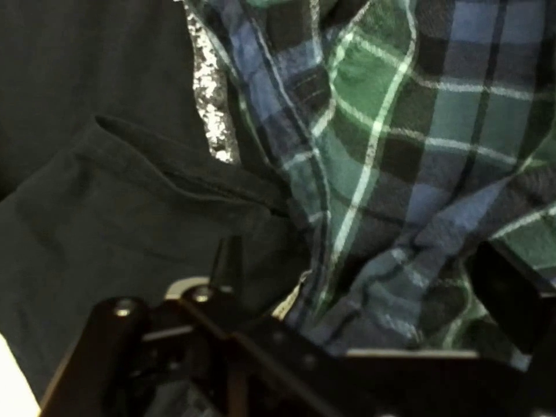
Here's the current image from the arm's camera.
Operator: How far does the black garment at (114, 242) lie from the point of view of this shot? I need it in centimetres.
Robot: 22.1 centimetres
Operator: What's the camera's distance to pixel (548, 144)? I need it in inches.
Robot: 6.0 inches
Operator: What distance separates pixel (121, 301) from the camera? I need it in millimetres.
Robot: 107 millimetres
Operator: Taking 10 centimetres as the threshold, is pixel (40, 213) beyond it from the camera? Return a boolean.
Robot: true
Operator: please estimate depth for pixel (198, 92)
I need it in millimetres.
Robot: 208 millimetres
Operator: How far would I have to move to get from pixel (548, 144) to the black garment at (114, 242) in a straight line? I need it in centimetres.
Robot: 19.9 centimetres
